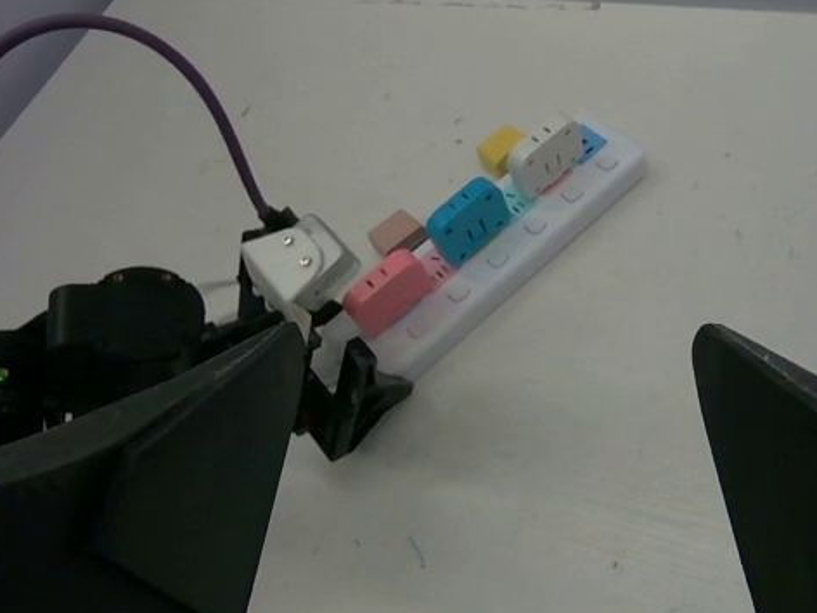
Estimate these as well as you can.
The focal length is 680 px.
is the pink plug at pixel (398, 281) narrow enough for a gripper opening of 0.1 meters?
yes
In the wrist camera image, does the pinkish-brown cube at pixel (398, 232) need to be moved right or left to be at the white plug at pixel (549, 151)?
right
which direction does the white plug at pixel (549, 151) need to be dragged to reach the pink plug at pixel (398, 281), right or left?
left
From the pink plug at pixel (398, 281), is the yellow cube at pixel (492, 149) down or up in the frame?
up
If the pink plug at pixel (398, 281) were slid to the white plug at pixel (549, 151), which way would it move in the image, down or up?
up
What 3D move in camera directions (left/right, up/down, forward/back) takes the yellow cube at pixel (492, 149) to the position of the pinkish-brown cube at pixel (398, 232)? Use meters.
left 0.079 meters, down 0.075 meters and back 0.026 meters
